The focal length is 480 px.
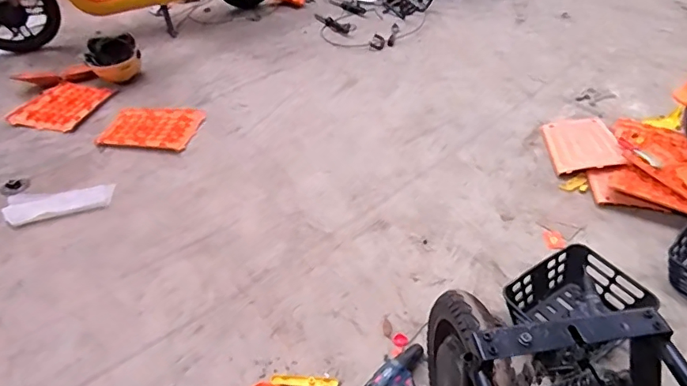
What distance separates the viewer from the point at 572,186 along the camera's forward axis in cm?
170.8

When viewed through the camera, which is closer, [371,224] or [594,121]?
[371,224]

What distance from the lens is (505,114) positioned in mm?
2174

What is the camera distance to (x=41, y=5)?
241.3 centimetres

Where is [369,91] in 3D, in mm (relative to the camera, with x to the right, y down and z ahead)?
(139, -495, 2379)

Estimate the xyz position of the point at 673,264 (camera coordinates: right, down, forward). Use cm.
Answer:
(100.2, 21.4, 134.0)

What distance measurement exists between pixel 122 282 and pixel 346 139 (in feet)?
3.28

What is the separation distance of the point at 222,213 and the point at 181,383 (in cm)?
61.7

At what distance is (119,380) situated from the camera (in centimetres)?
118.0

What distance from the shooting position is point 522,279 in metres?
1.23

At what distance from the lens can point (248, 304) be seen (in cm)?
132.3

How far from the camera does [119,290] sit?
4.549 feet

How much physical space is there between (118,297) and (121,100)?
1.10 meters

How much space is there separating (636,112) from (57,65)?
8.814ft

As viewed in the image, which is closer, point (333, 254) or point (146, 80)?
point (333, 254)

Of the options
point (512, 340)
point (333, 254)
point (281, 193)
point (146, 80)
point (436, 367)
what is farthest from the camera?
point (146, 80)

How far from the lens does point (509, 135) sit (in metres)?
2.03

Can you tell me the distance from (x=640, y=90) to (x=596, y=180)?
3.289 ft

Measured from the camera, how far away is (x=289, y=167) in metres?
1.87

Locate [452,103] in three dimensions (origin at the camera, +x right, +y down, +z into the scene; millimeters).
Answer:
(536, -433, 2301)

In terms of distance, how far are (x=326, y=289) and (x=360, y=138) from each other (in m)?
0.82

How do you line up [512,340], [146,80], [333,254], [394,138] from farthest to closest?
[146,80] > [394,138] > [333,254] > [512,340]

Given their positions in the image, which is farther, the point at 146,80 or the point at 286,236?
the point at 146,80
